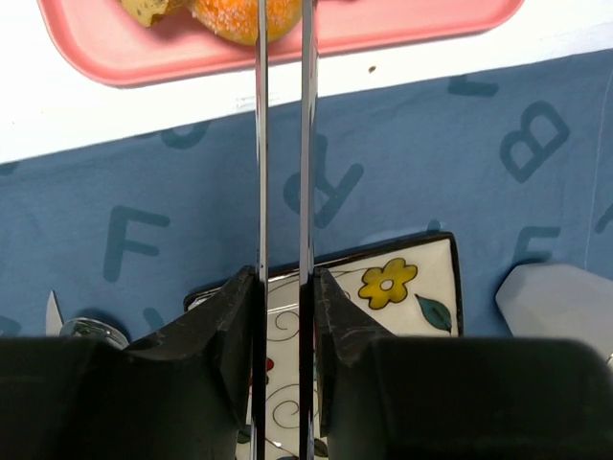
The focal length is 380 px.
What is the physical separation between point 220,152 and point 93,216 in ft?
0.312

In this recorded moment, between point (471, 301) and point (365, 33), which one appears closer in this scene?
point (365, 33)

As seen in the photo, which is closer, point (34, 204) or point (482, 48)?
point (34, 204)

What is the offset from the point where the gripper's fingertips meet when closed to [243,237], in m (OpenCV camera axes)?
(-0.035, -0.014, 0.125)

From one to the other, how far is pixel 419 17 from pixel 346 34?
5.2 cm

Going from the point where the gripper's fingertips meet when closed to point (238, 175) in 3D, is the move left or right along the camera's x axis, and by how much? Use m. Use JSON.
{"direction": "left", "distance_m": 0.036}

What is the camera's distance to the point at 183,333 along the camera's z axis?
0.082 metres

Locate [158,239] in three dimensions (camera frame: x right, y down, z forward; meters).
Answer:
(-0.099, 0.004, 0.263)

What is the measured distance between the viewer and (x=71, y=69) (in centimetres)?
22.3

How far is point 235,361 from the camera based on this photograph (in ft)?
0.322

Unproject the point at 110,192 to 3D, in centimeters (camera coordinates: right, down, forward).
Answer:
(-12.5, -2.7, 24.7)

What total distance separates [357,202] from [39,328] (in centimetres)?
24.8

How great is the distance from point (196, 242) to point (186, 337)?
0.197 meters

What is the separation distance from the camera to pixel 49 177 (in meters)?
0.236

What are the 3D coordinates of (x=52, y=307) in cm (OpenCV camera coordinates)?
(-17.4, 5.2, 26.3)

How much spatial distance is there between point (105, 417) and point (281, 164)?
0.762 ft

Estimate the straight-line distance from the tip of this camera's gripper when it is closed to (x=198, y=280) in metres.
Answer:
0.147

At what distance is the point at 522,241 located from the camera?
0.324 meters

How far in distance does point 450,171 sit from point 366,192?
0.070 m

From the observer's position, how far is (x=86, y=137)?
0.775 ft

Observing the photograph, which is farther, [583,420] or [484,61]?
[484,61]

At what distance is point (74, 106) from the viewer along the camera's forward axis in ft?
0.755

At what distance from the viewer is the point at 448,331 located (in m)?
0.318

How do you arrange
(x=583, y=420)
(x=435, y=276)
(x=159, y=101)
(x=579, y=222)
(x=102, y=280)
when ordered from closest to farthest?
(x=583, y=420) < (x=159, y=101) < (x=102, y=280) < (x=435, y=276) < (x=579, y=222)

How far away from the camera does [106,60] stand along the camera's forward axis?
0.734ft

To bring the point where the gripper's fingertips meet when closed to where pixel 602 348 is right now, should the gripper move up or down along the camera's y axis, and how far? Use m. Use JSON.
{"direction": "down", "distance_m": 0.055}

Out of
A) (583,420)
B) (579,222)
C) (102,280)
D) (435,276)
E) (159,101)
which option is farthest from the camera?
(579,222)
